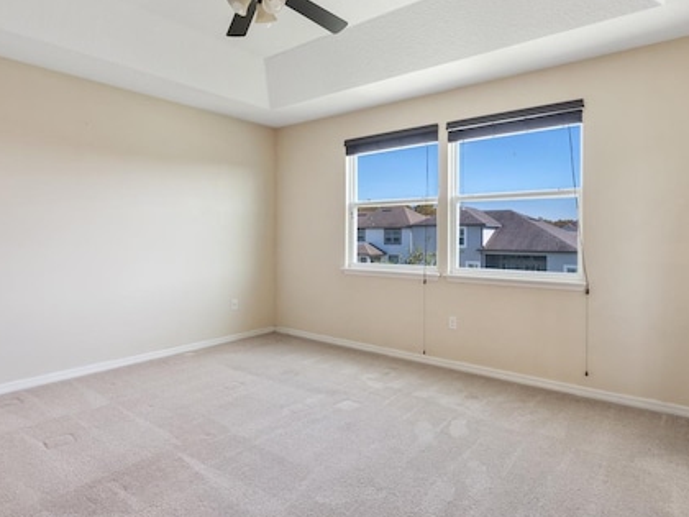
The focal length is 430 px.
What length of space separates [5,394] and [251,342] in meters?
2.15

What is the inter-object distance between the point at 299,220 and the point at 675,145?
3664mm

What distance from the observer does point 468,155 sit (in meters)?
3.85

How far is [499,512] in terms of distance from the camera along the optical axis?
1.92 meters

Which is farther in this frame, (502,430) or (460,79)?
(460,79)

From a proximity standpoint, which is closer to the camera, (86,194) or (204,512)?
(204,512)

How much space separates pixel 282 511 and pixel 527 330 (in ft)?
7.78

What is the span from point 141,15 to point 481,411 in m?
3.81

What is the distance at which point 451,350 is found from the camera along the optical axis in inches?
155

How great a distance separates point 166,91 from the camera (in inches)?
155

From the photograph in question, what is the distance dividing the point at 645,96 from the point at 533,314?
178 centimetres

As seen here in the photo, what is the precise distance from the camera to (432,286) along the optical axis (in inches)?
160

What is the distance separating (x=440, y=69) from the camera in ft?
10.8

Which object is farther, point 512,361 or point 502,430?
point 512,361

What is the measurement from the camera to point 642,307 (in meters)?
2.95

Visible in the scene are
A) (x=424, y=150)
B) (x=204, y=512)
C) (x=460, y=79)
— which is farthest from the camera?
(x=424, y=150)

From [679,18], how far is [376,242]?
3037mm

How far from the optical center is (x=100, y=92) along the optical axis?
3795mm

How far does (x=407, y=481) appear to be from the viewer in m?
2.18

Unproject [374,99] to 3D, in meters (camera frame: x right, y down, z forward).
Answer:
(0.31, -1.56, 4.08)

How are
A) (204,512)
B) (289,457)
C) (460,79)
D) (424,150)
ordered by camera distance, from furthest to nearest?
1. (424,150)
2. (460,79)
3. (289,457)
4. (204,512)

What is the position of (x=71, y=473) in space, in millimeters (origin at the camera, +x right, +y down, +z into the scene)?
(-1376, 1079, 2298)

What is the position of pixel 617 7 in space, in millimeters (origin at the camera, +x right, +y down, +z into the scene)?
(1613, -1481, 2380)
